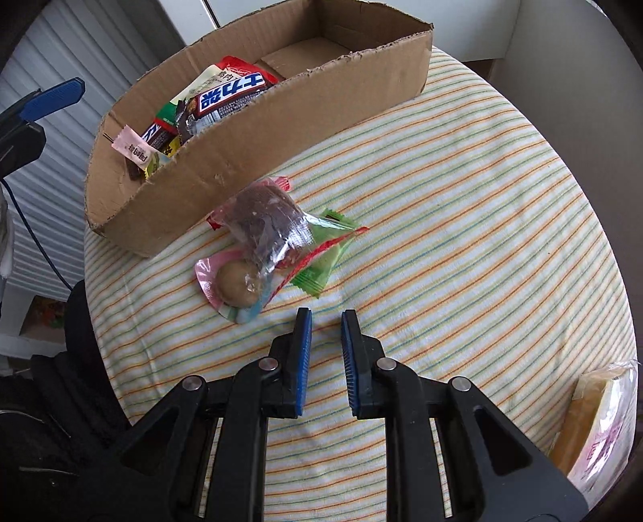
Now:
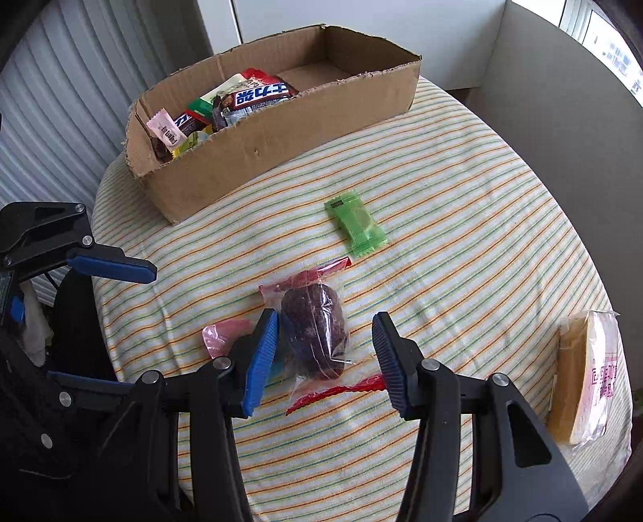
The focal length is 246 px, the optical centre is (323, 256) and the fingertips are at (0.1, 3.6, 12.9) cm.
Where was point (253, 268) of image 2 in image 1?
[222, 318]
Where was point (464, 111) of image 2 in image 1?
[492, 94]
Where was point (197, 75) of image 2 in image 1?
[167, 74]
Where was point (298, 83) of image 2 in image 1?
[286, 67]
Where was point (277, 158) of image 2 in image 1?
[245, 174]
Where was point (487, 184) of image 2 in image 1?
[519, 200]
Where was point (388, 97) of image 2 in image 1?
[390, 79]
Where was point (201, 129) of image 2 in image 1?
[170, 141]
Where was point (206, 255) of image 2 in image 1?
[179, 298]
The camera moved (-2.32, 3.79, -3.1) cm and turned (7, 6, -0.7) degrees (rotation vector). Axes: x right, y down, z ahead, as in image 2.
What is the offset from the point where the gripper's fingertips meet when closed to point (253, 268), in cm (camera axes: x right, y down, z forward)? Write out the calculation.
In image 1: (222, 318)
Lens distortion: small
Without the rotation = (222, 318) rotated by (-7, -6, 0.7) degrees = (184, 354)
Parallax in y = 354 - 268 = 86 px
Pixels from centre = 354 - 256 = 98 px
Depth = (focal length * move down - pixels from centre * move ahead) / parallax = (246 * 3.79 - 98 * (-3.1)) / 86 = (932.34 - (-303.8)) / 86 = 1236.14 / 86 = 14.4 cm
Right of the camera ~ -4.3 cm
Down from the camera ~ 0.7 cm
From the fingertips = (right, down, depth) - fingertips = (-4.3, 0.7, 14.4) - (0.1, 3.6, 12.9) = (-4.4, -2.9, 1.5) cm
Is that point where the fingertips would close? no
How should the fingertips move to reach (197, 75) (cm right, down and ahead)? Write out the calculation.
In image 1: (167, 74)
Lens distortion: too large to triangulate
Estimated depth ~ 17.1 cm
Right of the camera ~ -12.8 cm
Down from the camera ~ -18.3 cm
From the fingertips = (right, down, depth) - fingertips = (-12.8, -18.3, 17.1) - (0.1, 3.6, 12.9) = (-12.9, -21.9, 4.2) cm
Is that point where the fingertips would close? no
